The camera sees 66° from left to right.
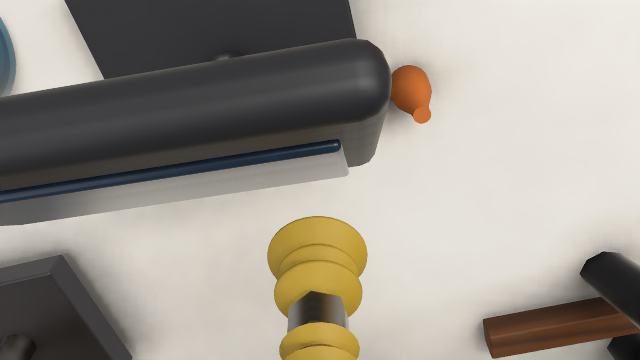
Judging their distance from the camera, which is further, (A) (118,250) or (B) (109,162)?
(A) (118,250)

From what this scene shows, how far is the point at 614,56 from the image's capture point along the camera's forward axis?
308mm

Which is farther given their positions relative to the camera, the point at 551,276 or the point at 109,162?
the point at 551,276

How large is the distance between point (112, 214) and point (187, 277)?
7.7 centimetres

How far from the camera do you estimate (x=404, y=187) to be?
35.6 centimetres

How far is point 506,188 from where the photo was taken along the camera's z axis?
358 millimetres

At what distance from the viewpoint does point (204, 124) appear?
7.9cm

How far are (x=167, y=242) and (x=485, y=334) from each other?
277mm

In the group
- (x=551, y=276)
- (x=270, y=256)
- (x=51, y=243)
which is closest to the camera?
(x=270, y=256)

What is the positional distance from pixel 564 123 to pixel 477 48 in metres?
0.084

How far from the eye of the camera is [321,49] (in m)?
0.078

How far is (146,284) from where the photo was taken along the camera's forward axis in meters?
0.400

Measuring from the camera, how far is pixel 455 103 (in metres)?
0.323

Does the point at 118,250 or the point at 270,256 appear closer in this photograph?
the point at 270,256

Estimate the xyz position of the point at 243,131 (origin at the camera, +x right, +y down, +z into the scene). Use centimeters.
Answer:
(-1.2, -0.8, 8.0)

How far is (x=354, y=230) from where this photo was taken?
11.9 centimetres

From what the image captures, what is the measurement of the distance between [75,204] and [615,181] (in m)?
0.358

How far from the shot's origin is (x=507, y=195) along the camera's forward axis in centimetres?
36.1

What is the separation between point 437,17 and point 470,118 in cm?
7.2

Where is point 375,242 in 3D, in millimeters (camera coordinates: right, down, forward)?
(43, 48, 381)

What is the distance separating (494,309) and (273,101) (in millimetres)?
397

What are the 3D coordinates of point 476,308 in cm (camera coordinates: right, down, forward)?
(13.3, 10.9, 42.0)

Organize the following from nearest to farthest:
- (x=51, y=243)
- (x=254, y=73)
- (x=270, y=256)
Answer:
(x=254, y=73) → (x=270, y=256) → (x=51, y=243)
